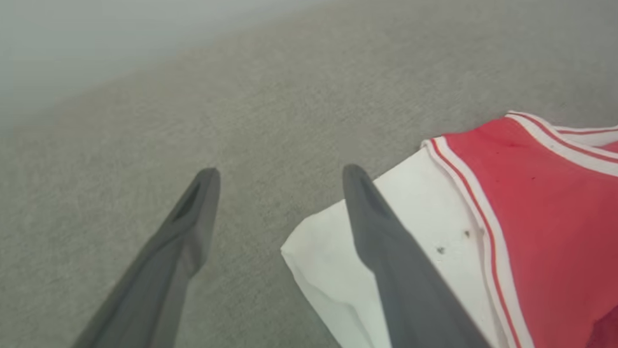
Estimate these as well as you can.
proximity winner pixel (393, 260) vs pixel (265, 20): pixel (393, 260)
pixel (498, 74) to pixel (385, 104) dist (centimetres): 11.7
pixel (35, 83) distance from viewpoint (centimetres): 33.7
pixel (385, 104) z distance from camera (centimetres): 24.7
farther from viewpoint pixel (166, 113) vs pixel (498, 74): pixel (498, 74)
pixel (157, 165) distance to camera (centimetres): 21.0
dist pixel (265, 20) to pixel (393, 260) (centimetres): 46.1
